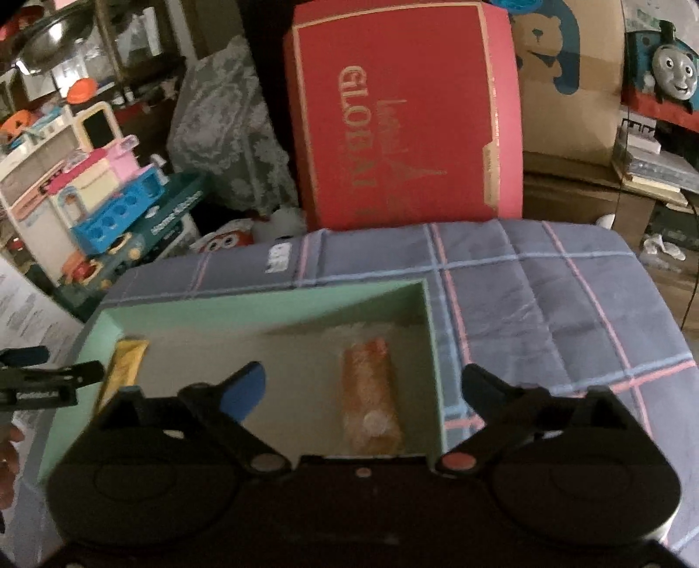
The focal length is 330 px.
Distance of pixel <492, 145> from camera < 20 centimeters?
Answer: No
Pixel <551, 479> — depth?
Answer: About 4.4 centimeters
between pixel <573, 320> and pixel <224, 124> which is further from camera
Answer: Pixel <224, 124>
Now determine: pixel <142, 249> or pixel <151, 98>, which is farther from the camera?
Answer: Pixel <151, 98>
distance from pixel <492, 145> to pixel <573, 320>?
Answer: About 25.8 centimeters
